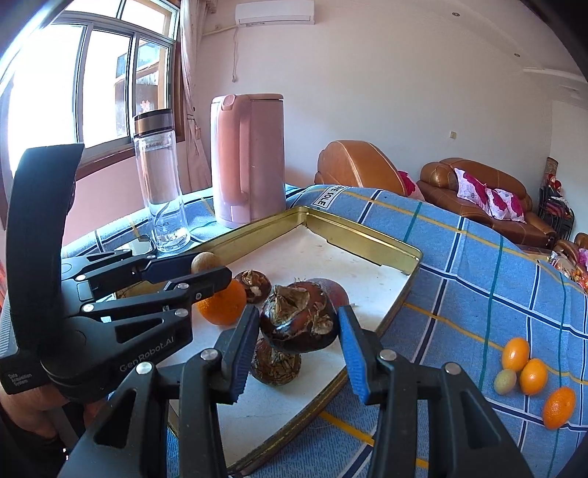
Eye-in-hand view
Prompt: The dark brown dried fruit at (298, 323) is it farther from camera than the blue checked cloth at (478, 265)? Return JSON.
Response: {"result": false}

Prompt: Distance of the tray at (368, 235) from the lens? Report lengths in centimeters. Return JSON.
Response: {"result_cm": 28.9}

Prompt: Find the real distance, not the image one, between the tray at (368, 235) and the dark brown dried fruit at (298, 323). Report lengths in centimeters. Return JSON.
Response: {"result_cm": 21.2}

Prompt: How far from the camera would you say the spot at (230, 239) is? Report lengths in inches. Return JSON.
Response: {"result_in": 10.6}

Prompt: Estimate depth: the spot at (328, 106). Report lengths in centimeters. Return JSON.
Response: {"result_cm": 196.2}

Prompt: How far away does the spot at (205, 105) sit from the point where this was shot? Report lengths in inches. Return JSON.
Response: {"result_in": 76.3}

